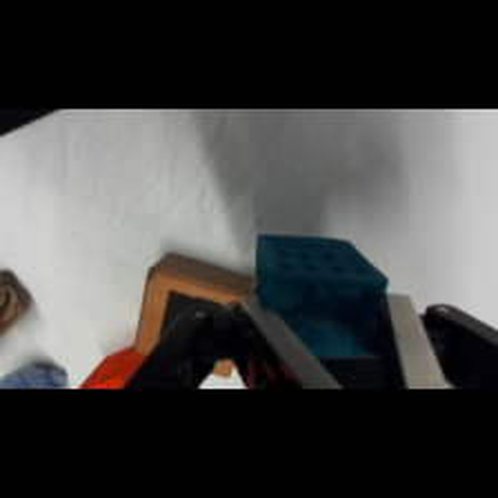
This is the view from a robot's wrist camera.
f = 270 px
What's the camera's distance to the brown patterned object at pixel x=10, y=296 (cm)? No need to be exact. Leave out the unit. 25
